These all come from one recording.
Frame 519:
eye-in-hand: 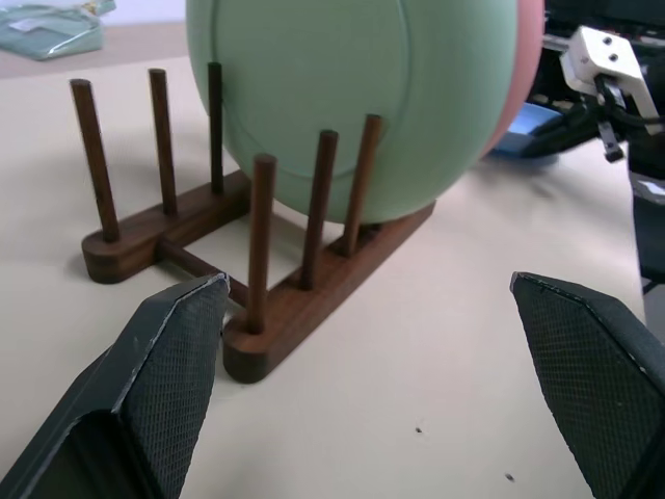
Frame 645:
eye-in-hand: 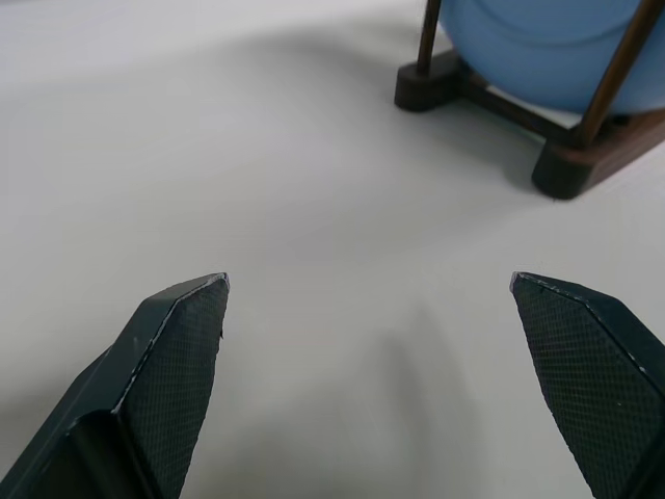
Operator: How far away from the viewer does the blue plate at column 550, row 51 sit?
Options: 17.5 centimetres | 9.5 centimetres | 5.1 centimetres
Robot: 17.5 centimetres
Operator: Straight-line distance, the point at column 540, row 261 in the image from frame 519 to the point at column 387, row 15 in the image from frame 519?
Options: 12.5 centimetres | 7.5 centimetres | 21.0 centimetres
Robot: 21.0 centimetres
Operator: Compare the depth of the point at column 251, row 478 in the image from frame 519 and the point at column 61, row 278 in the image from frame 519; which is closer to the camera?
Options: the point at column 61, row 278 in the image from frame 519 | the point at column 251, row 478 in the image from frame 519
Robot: the point at column 251, row 478 in the image from frame 519
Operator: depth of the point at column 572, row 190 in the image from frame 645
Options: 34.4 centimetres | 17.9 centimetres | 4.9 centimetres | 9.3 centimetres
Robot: 17.9 centimetres
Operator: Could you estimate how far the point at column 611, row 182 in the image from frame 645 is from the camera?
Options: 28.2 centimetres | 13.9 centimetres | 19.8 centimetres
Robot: 19.8 centimetres
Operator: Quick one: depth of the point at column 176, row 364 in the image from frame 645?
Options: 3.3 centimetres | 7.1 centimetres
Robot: 7.1 centimetres
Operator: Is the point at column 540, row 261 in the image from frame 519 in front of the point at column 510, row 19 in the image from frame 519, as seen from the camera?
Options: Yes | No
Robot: No
